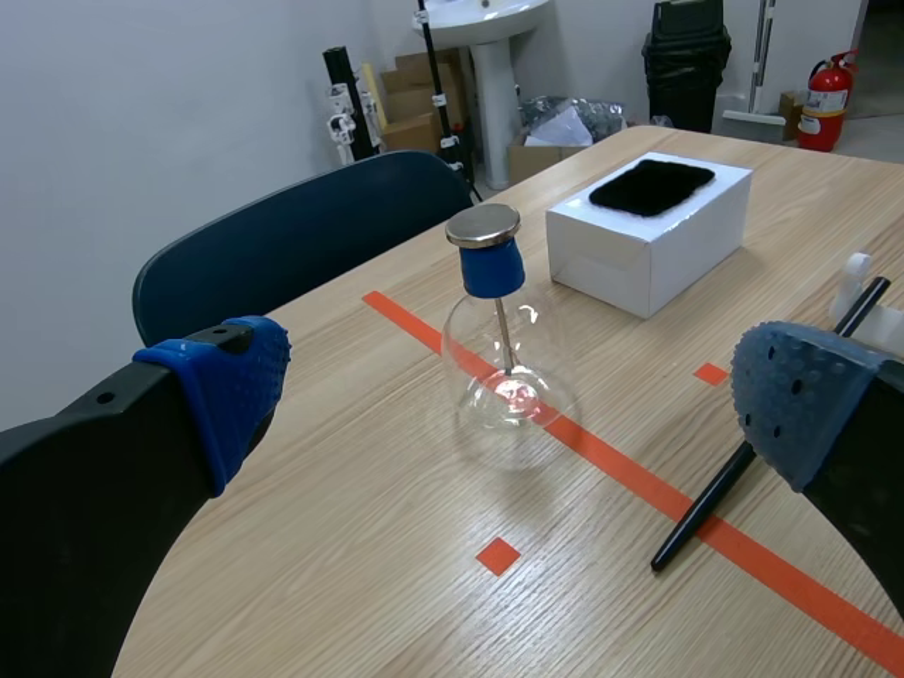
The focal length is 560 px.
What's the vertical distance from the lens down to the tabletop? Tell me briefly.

The camera is at 0.307 metres.

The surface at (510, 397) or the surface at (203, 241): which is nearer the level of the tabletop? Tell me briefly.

The surface at (510, 397) is lower.

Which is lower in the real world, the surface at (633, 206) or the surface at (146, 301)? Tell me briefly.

The surface at (146, 301) is lower.

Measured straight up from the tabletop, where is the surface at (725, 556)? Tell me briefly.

Its height is 0.000 metres.

